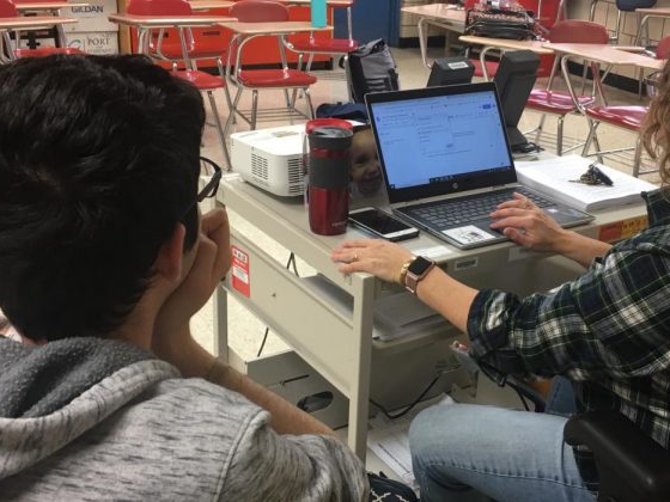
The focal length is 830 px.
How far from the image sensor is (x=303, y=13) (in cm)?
673

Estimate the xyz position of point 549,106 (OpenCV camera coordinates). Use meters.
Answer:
(1.11, -0.75, 4.21)

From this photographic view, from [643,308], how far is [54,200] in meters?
0.81

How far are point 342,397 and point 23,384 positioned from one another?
1459 millimetres

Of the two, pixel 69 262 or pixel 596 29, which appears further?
pixel 596 29

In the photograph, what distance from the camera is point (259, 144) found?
1821 millimetres

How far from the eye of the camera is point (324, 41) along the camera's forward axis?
18.3 ft

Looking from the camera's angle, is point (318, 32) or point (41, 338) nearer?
point (41, 338)

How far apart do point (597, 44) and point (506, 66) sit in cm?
291

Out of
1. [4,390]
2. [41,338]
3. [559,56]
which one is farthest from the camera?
[559,56]

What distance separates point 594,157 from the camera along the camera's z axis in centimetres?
461

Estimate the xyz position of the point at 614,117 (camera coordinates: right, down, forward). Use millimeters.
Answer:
(1356, -649, 3937)

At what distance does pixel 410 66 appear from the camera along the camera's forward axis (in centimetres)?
752

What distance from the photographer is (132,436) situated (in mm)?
626

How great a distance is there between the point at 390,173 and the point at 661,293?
732mm

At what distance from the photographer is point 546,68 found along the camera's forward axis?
20.0ft

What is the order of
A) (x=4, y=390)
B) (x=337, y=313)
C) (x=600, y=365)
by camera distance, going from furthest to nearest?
1. (x=337, y=313)
2. (x=600, y=365)
3. (x=4, y=390)

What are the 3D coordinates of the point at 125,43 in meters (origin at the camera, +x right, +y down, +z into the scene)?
(-1.58, -1.57, 6.39)

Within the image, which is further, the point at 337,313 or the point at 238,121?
the point at 238,121

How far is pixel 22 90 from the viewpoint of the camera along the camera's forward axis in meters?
0.68

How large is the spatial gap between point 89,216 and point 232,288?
142cm

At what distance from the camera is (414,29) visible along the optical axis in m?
8.44

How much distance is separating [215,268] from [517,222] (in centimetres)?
88
